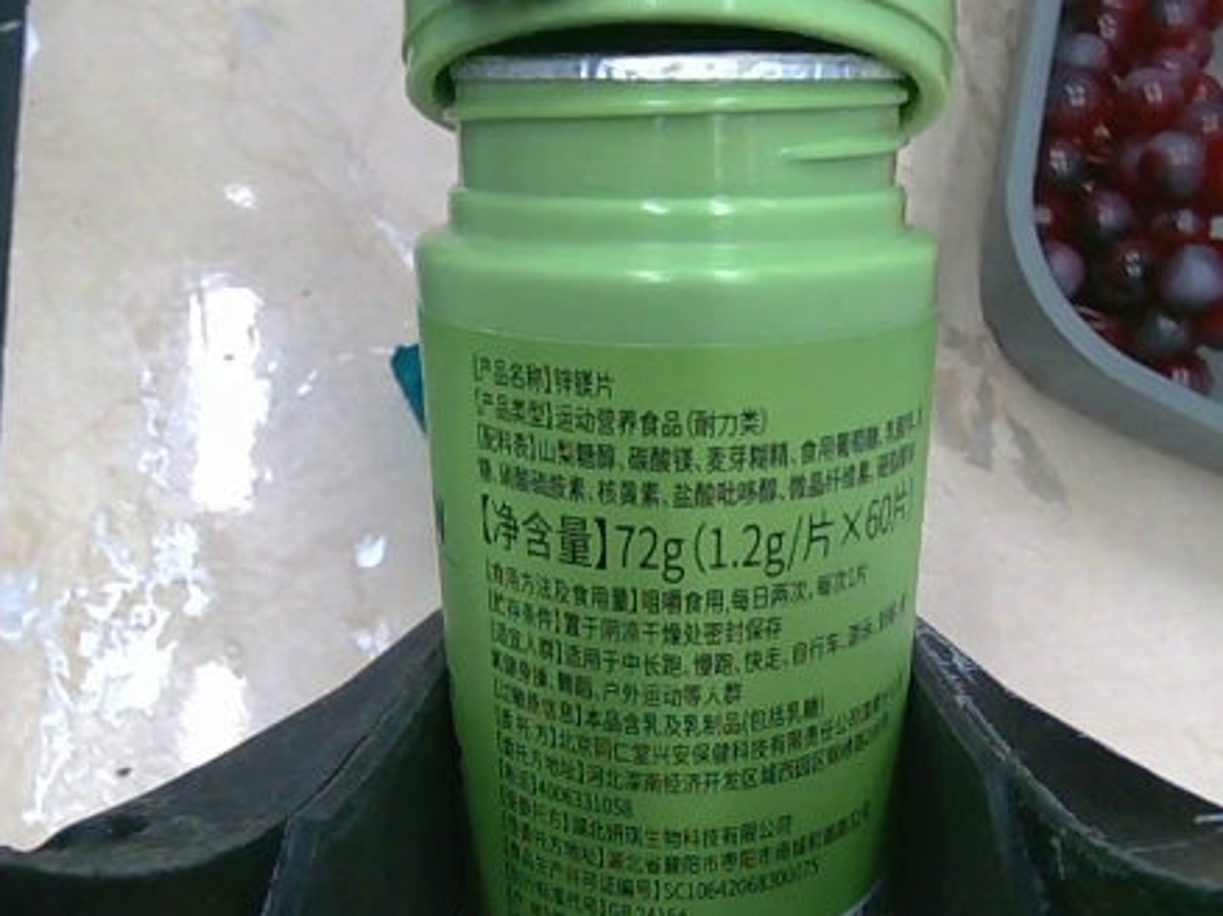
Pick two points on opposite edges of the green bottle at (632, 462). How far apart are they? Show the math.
True size ≈ 4.6 cm
Endpoints: (431, 462), (922, 462)
Size in the image = 922 − 431 = 491 px
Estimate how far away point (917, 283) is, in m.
0.10
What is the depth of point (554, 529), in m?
0.09
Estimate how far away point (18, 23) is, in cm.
35.6
